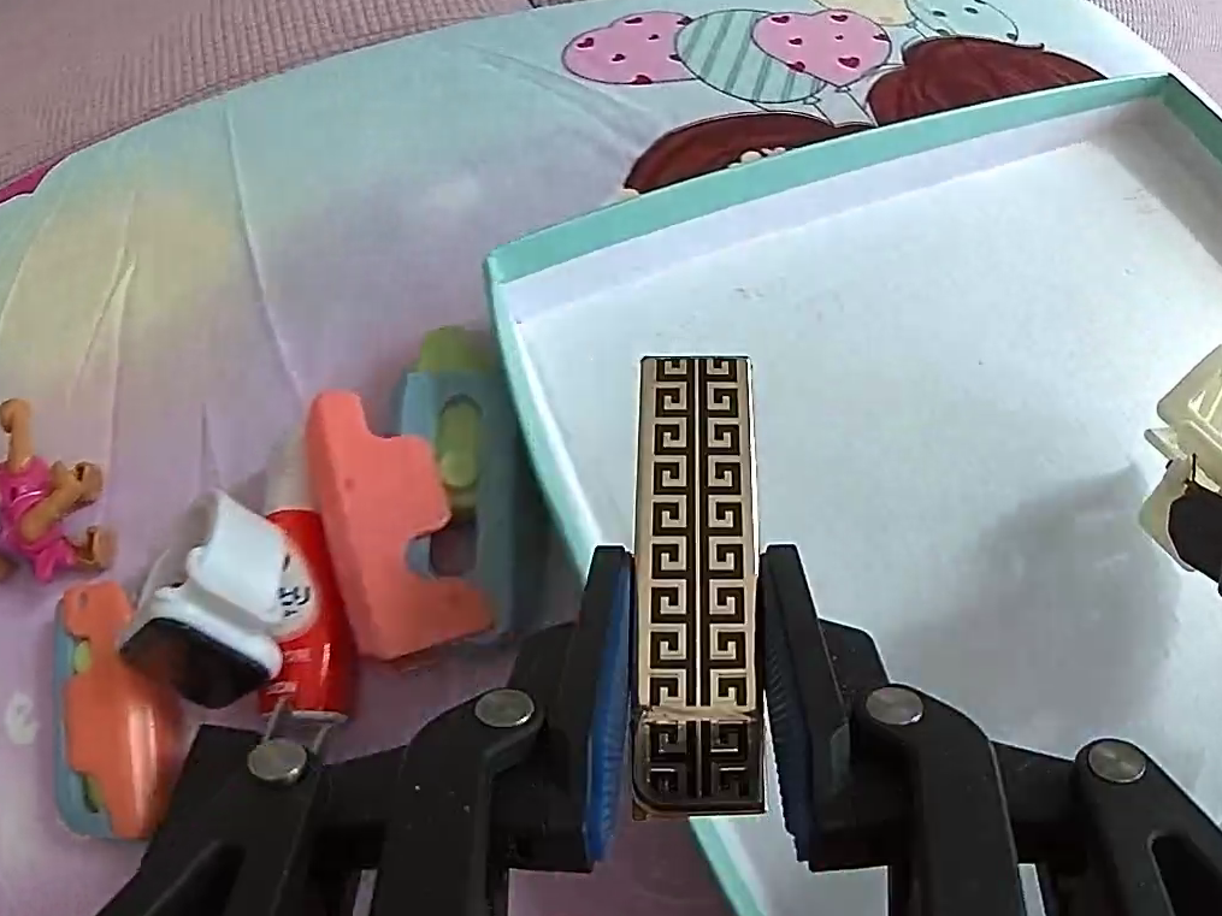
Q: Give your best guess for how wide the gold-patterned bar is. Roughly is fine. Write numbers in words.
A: Nineteen millimetres.
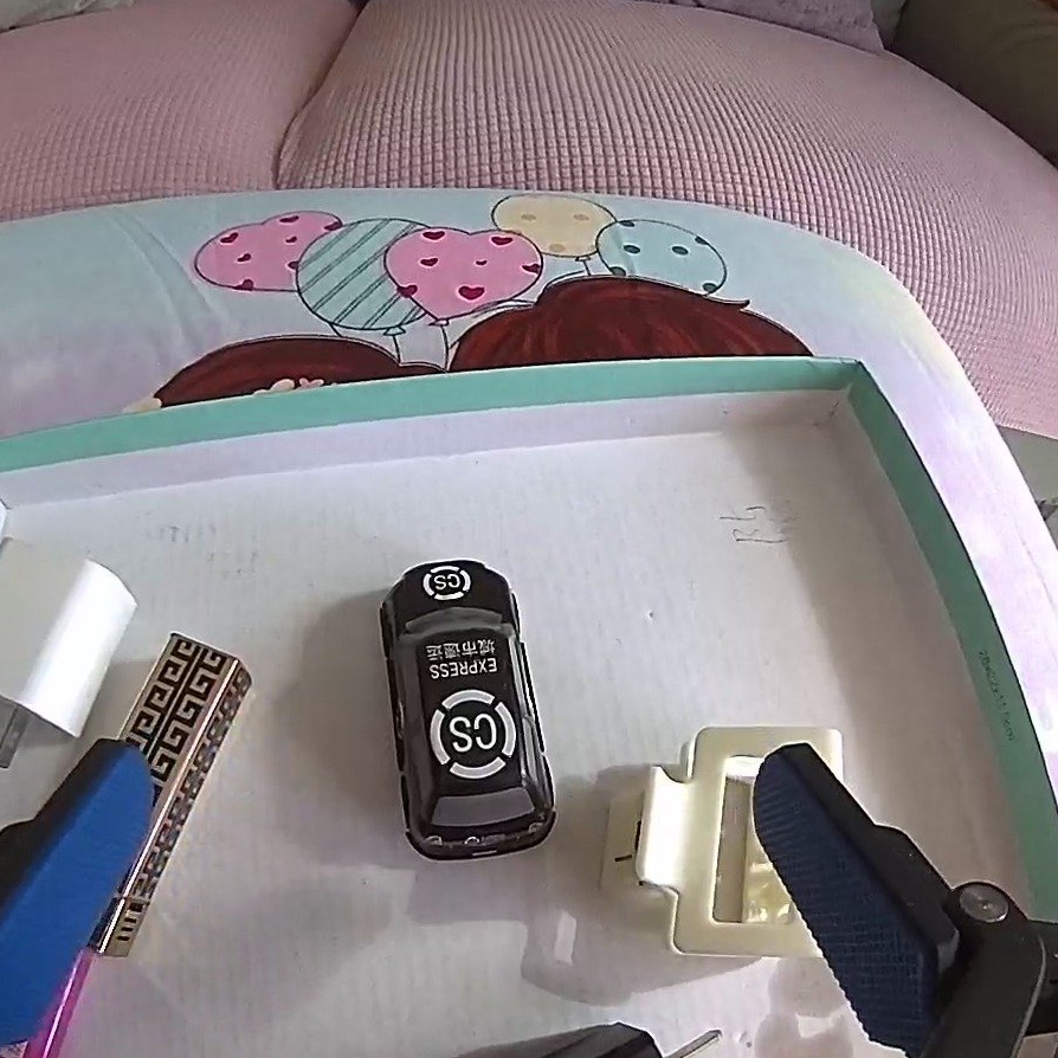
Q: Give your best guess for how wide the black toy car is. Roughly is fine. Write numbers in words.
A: Thirty millimetres.
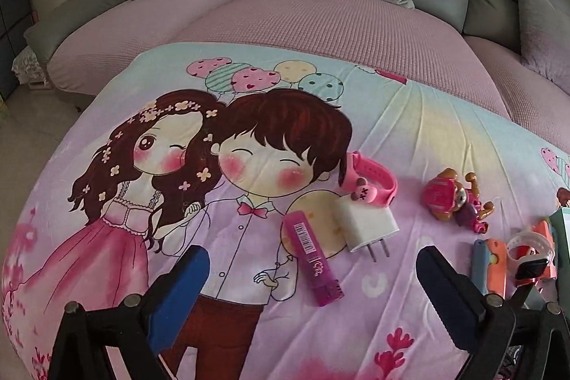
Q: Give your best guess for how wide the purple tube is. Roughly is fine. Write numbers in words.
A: Nineteen millimetres.
